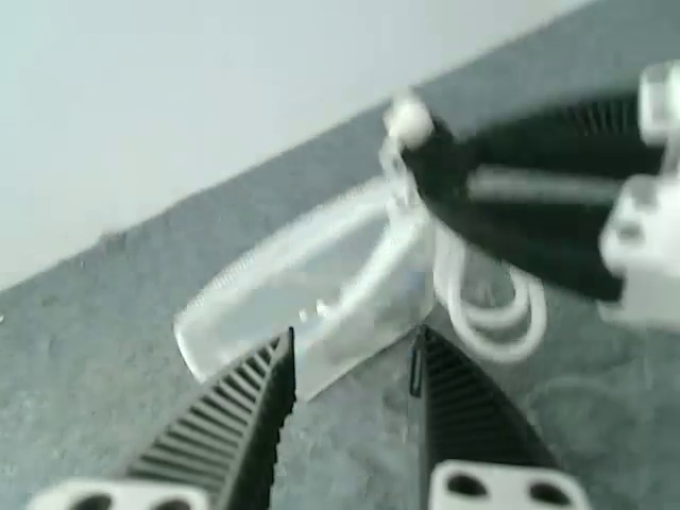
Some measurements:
The point at column 315, row 146 and the point at column 669, row 375 differ in depth, and the closer of them is the point at column 669, row 375.
The depth of the point at column 393, row 427 is 310mm.
The z-distance from the camera to the point at column 590, row 19 is 465mm.
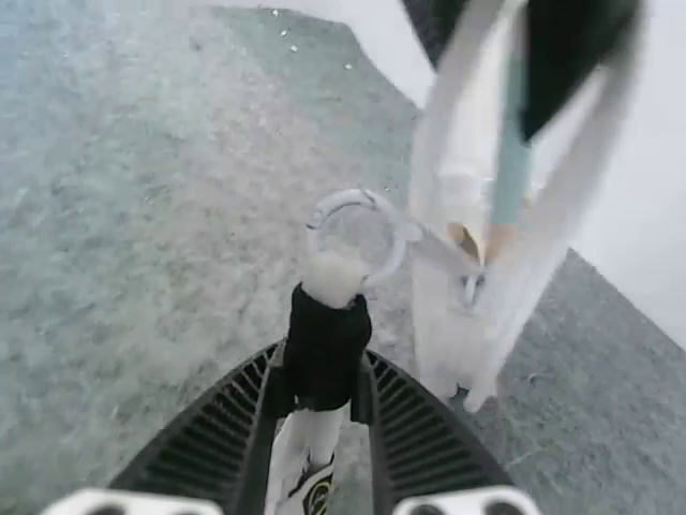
The point at column 610, row 426 and the point at column 162, row 73 differ in depth, and the closer of them is the point at column 610, row 426.
The depth of the point at column 416, row 487 is 81mm.
The z-distance from the camera to the point at column 566, row 354 is 312mm.
